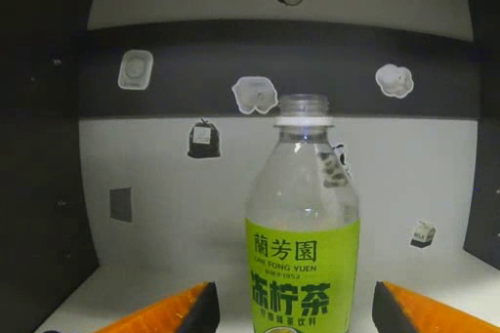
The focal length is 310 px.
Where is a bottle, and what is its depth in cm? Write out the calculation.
Location: (303, 197)
Endpoints: (246, 242), (357, 242)
Apparent span = 357 − 246 = 111 px
Real span ≈ 5.3 cm
Distance = focal length × real span ÷ apparent span = 310 × 5.3 ÷ 111 = 14.8 cm
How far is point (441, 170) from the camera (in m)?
0.36
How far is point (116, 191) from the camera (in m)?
0.30
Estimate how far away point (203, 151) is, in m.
0.31
